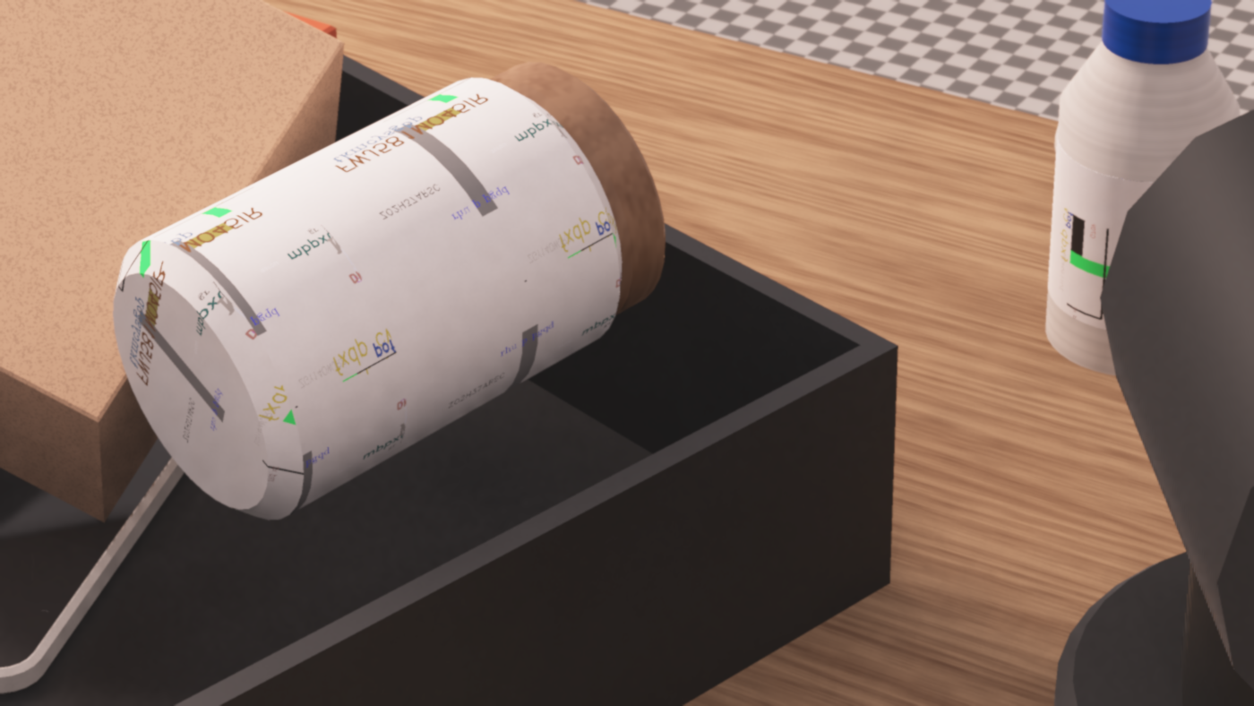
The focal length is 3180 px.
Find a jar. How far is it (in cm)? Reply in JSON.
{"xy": [387, 285], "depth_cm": 76.3}
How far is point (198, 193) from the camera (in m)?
0.828
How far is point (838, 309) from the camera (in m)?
0.972
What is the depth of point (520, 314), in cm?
78.6
